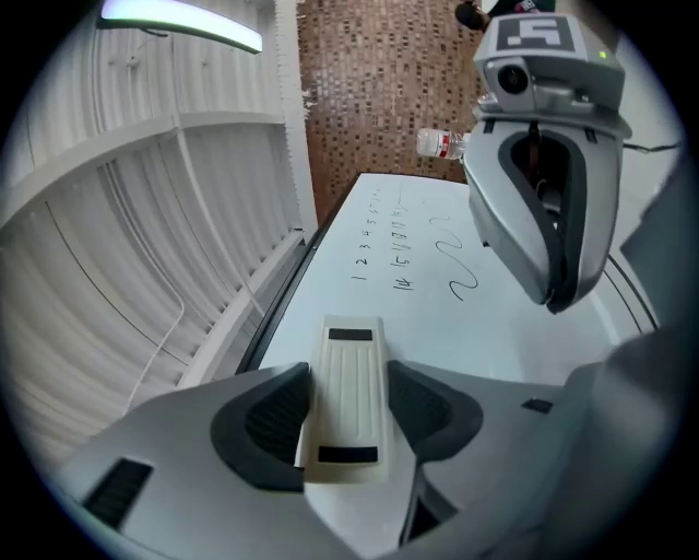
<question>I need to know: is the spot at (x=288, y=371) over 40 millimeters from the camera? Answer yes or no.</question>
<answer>yes</answer>
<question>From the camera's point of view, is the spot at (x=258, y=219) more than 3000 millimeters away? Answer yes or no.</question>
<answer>no</answer>
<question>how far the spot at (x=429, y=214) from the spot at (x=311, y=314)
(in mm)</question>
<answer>Approximately 317 millimeters.</answer>
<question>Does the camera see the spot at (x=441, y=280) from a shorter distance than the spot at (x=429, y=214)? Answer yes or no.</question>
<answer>yes</answer>
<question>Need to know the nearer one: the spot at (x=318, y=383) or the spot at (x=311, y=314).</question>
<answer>Looks like the spot at (x=318, y=383).</answer>
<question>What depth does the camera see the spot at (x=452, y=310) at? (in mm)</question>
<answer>The camera is 171 millimeters from the spot at (x=452, y=310).</answer>
